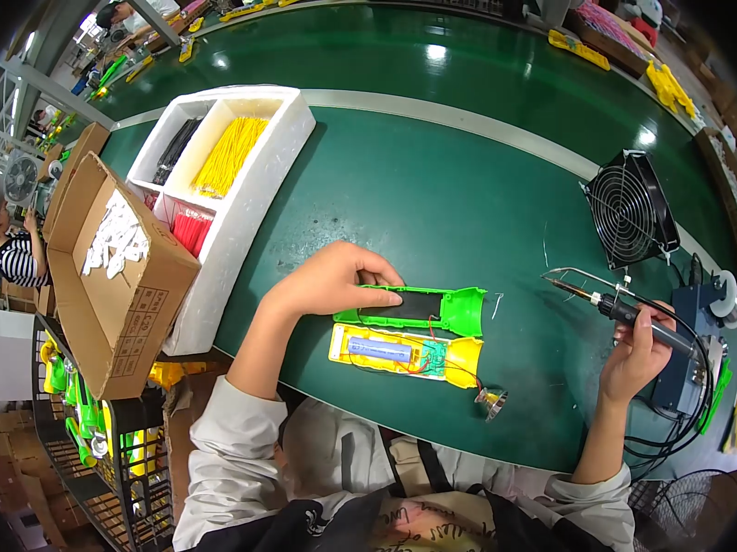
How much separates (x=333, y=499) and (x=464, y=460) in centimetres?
19.6

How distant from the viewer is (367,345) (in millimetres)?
283

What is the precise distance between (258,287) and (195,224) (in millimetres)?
119

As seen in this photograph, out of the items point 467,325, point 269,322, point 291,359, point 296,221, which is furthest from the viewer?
point 296,221

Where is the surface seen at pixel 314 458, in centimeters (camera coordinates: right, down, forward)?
(-9.1, 31.5, 40.9)

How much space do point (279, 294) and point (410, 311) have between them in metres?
0.139

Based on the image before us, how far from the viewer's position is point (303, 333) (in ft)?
1.059

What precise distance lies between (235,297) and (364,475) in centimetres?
32.4

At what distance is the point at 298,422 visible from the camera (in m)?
0.449

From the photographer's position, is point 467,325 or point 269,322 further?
point 467,325

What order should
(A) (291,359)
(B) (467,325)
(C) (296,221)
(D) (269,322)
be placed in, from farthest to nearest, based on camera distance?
(C) (296,221)
(A) (291,359)
(B) (467,325)
(D) (269,322)

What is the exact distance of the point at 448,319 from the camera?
0.294 m

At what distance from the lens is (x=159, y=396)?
0.338 meters

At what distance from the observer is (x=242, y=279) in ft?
1.161

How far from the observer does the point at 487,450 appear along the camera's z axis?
0.261 m

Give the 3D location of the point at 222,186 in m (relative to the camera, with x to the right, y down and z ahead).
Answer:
(-0.198, -0.126, 0.336)

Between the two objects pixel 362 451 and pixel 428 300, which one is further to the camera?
pixel 362 451

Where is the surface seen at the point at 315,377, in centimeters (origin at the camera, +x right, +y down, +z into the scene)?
(-6.2, 12.0, 31.4)

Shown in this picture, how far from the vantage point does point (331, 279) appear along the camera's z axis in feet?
0.870

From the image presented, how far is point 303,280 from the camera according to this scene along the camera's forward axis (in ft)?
0.868

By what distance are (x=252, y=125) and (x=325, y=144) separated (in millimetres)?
118

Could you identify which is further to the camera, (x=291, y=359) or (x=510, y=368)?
(x=291, y=359)

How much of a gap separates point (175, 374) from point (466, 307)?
48.1cm
